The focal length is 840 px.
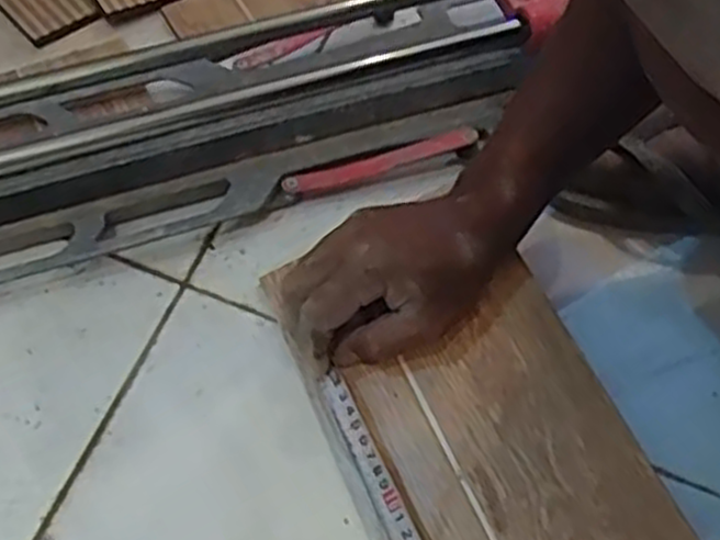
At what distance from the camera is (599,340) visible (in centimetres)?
56.8

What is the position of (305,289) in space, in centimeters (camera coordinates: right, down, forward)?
(-3.3, 1.2, 48.8)

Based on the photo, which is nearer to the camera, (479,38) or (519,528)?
(519,528)

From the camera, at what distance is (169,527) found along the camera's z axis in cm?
49.0

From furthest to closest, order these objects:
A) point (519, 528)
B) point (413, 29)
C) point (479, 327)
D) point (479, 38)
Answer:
point (413, 29)
point (479, 38)
point (479, 327)
point (519, 528)

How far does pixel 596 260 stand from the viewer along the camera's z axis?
62.4 centimetres

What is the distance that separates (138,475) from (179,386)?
0.063 metres

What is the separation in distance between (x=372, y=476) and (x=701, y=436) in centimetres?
21.6

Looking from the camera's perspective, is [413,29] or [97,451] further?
[413,29]

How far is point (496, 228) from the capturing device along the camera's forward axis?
49.0 cm

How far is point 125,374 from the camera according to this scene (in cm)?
53.5

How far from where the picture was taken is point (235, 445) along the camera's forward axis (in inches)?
20.44

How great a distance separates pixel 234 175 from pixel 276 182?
0.030m

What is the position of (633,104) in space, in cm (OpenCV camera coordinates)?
(15.4, -9.2, 49.1)

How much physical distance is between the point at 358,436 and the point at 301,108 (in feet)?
0.840

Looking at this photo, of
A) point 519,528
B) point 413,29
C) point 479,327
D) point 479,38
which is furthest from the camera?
point 413,29

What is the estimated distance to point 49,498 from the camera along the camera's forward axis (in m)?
0.488

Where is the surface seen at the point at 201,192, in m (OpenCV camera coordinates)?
(-0.114, -0.054, 0.593)

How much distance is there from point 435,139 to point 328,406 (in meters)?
0.220

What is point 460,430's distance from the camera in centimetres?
50.2

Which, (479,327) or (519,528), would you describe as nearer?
(519,528)

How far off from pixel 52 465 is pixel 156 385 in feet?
0.265

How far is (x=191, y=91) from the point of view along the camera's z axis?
65.2cm
